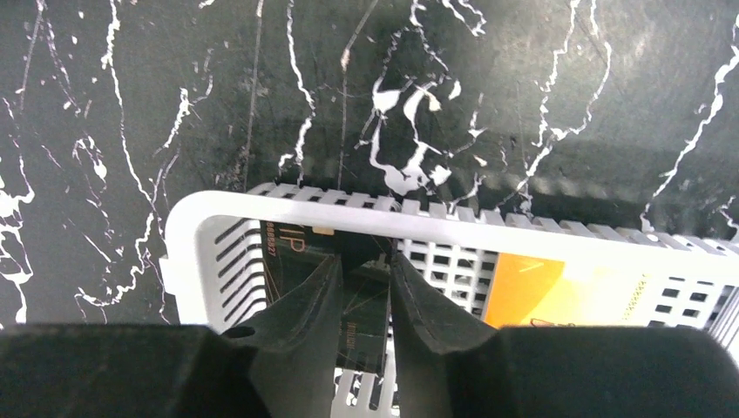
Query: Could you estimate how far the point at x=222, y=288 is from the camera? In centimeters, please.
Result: 15 cm
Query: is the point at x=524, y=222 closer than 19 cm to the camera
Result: yes
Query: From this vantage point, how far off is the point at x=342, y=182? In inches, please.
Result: 6 in
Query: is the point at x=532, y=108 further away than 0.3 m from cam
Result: no
